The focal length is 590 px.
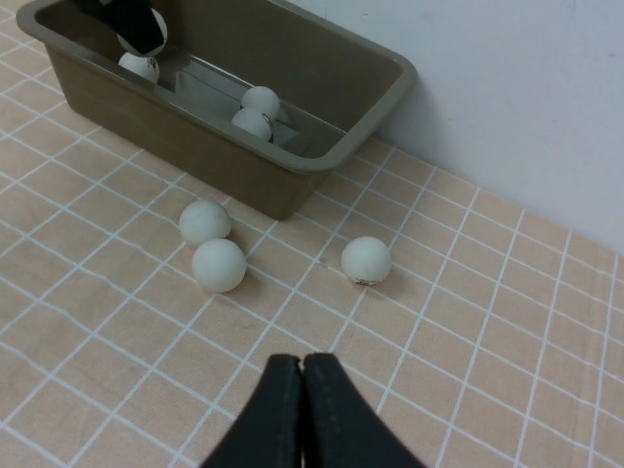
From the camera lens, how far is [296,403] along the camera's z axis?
9.3 centimetres

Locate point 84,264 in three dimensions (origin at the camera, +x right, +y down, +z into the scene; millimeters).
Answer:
(-169, 22, 431)

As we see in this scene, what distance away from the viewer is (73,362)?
0.37m

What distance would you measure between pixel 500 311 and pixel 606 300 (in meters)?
0.11

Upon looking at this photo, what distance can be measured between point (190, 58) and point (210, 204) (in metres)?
0.27

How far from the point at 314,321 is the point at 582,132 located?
30.6cm

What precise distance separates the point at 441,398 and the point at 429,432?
0.100 ft

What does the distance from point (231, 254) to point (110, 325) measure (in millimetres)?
96

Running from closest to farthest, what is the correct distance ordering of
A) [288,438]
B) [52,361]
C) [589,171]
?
[288,438], [52,361], [589,171]

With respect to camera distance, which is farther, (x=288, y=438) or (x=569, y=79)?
(x=569, y=79)

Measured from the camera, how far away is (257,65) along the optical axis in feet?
2.08

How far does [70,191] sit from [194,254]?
118 millimetres

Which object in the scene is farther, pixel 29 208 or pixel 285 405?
pixel 29 208

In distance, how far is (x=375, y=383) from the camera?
1.373 ft

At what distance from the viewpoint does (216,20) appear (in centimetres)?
62.9

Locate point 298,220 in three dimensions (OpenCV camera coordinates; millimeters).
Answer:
(-12, -12, 518)

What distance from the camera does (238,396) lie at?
38.6 cm

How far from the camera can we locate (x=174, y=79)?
0.62 metres

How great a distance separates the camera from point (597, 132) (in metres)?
0.54

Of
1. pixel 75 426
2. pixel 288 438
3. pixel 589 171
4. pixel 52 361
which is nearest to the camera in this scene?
pixel 288 438

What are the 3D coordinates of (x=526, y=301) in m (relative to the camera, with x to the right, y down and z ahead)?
(0.183, 0.058, 0.514)

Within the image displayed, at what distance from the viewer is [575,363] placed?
18.82 inches

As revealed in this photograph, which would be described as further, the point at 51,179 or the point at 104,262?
the point at 51,179
